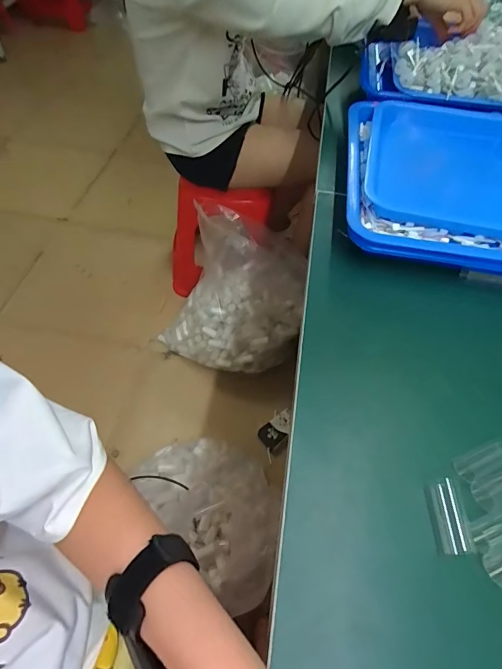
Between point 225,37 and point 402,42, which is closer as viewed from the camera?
point 402,42

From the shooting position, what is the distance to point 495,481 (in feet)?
0.98

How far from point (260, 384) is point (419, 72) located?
800 mm

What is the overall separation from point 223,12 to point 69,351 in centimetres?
101.9

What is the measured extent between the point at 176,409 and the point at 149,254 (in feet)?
2.16

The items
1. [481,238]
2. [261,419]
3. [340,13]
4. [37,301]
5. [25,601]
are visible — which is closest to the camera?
[25,601]

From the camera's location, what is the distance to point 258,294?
1051mm

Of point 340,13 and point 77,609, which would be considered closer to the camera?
point 77,609

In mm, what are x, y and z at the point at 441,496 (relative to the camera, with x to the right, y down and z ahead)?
(147, 125, 299)

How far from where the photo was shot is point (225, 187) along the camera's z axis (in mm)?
1046

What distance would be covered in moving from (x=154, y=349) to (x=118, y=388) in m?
0.16

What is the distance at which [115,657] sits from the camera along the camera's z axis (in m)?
0.36

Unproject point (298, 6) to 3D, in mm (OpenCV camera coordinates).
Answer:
(75, -522, 604)

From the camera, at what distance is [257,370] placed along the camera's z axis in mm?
1137

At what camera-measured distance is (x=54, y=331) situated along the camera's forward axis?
128.5 cm

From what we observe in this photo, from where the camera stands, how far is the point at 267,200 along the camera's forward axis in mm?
1059

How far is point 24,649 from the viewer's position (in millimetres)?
308

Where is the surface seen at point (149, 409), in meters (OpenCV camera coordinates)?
(-0.314, 0.230, 1.190)

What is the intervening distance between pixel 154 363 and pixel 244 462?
497 mm

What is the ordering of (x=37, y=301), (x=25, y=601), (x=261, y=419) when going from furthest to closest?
(x=37, y=301), (x=261, y=419), (x=25, y=601)

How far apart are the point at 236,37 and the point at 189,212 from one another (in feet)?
1.63

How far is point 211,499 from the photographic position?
2.761 feet
